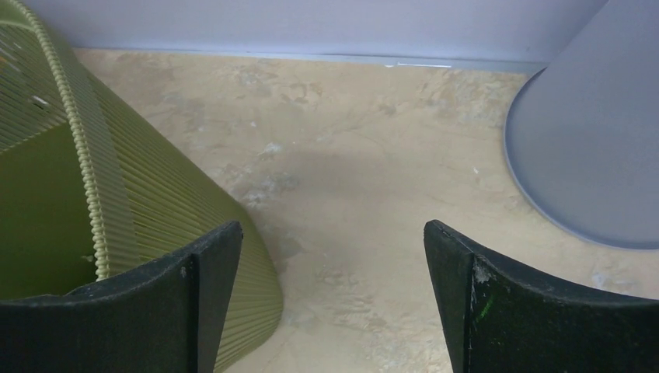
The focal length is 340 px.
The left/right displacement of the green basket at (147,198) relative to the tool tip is 10 cm to the left.
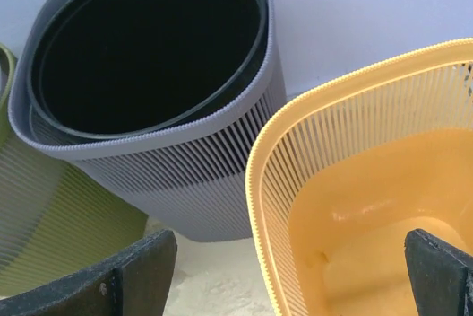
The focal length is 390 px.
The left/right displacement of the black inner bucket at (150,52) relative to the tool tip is 17 cm to the left.
